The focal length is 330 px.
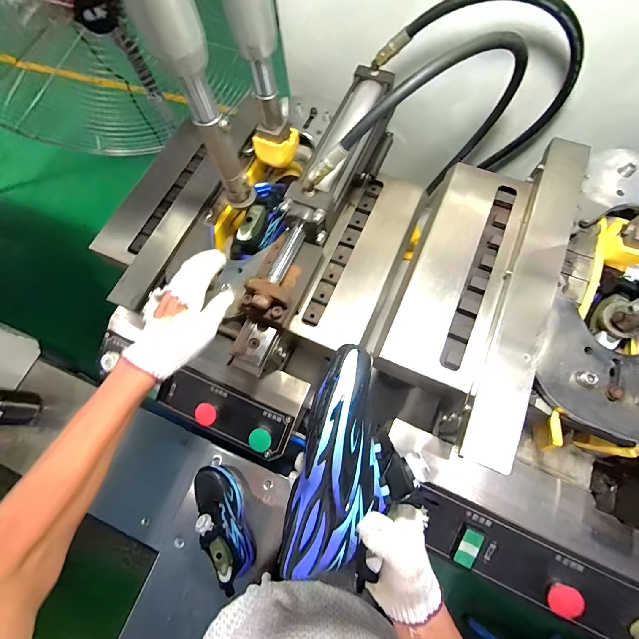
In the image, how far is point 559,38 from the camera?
454 millimetres

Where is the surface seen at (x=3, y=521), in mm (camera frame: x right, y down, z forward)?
(-298, 190, 312)

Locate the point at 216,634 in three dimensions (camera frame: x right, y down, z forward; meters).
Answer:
(-0.142, 0.434, 0.456)

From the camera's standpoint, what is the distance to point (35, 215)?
2.03 meters

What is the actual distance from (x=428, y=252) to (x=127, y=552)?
85.7 centimetres

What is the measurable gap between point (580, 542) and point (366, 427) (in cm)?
38.5

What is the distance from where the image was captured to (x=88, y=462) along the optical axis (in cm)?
34.8

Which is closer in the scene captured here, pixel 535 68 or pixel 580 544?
pixel 580 544

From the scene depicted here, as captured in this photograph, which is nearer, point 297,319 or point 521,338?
point 521,338

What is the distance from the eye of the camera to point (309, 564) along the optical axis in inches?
11.18

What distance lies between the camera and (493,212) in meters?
0.52

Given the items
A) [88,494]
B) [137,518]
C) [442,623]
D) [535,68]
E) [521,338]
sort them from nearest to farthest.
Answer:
[442,623]
[88,494]
[521,338]
[535,68]
[137,518]

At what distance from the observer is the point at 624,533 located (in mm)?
437

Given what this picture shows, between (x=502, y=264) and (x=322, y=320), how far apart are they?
0.918 ft

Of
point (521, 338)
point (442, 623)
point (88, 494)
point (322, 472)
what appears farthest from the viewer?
point (521, 338)

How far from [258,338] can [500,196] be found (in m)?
0.44

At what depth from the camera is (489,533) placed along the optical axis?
1.481ft

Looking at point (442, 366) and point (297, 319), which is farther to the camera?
point (297, 319)

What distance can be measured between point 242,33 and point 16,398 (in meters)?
0.88

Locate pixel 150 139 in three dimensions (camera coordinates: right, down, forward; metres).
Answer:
(-0.496, -0.527, 0.968)

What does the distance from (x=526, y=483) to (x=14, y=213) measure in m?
2.78

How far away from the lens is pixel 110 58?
0.77m

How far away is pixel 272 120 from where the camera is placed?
0.54m
